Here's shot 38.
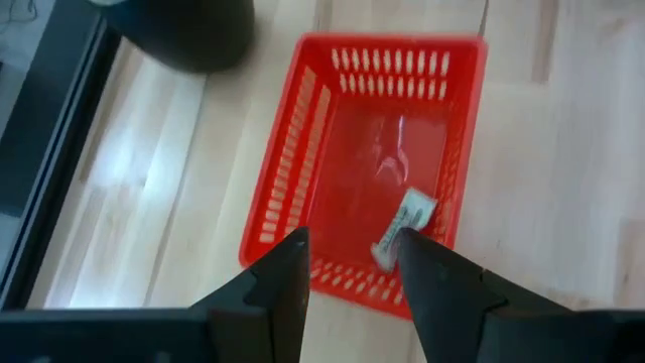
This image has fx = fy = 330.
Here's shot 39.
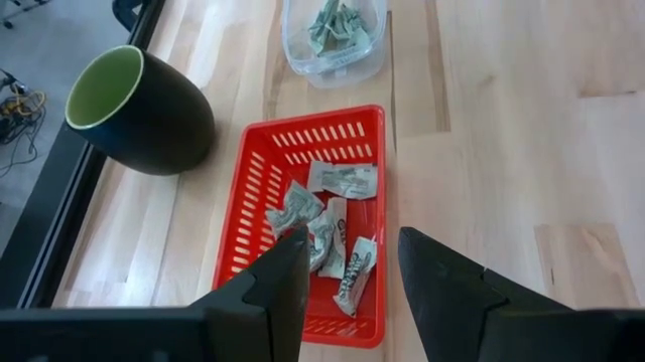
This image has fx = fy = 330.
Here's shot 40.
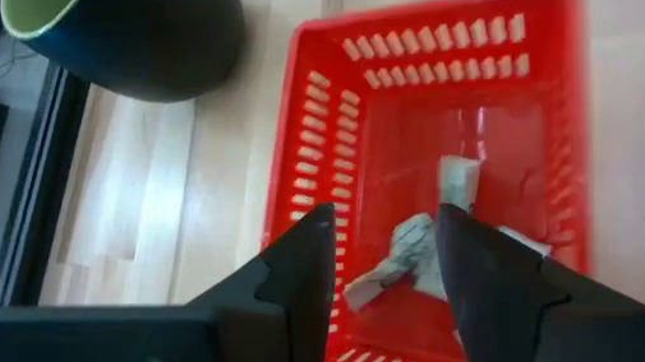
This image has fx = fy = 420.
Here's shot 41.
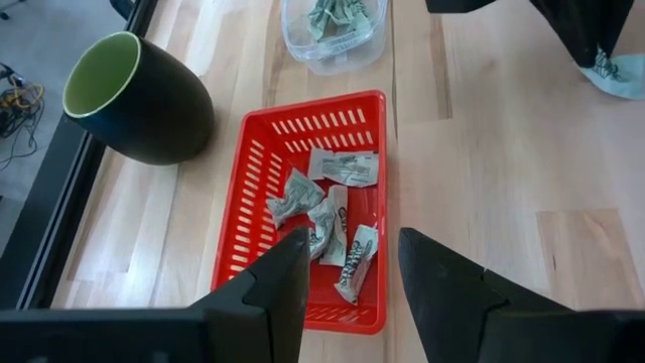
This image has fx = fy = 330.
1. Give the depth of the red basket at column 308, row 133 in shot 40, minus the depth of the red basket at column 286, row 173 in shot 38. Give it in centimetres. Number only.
-3.1
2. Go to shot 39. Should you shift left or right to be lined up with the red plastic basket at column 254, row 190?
left
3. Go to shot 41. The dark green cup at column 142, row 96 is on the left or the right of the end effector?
left
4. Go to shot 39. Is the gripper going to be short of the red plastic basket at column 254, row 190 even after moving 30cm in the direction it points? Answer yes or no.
No
